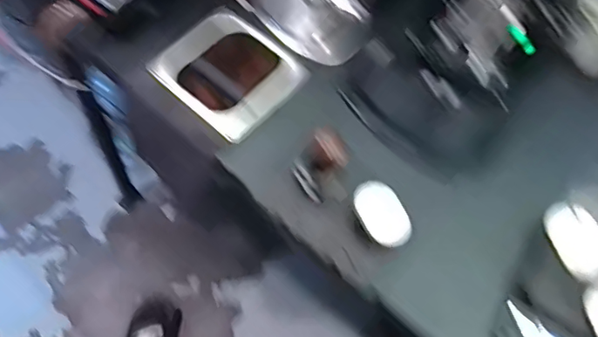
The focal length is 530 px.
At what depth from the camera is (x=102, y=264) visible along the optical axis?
5.225 feet

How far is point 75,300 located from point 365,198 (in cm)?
121.3

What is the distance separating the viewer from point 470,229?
77.9cm

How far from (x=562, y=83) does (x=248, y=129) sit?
1.513 feet

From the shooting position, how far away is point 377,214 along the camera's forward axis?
668mm

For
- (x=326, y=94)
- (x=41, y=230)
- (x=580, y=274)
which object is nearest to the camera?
(x=580, y=274)

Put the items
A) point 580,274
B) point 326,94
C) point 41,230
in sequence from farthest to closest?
point 41,230 > point 326,94 > point 580,274

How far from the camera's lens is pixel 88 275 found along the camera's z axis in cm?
157.3

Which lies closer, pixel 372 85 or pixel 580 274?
pixel 580 274

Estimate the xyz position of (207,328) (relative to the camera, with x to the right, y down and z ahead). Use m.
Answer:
(-0.265, 0.451, 1.508)

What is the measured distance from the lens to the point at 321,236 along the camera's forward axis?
27.97 inches

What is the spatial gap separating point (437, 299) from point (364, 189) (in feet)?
0.657

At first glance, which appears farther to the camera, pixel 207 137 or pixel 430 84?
pixel 430 84

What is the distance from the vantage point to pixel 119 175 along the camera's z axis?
5.381 feet

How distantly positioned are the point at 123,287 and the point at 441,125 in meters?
1.201

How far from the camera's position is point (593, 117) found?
2.554 ft

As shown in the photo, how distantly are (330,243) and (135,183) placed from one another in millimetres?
1035

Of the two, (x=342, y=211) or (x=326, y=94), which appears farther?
(x=326, y=94)

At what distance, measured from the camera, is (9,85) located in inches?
70.27

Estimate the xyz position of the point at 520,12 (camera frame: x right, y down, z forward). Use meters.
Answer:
(0.271, -0.193, 0.674)

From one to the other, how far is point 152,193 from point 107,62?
75.3cm

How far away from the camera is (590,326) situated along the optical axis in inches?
26.19

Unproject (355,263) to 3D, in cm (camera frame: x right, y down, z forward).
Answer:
(7.0, 12.1, 70.1)
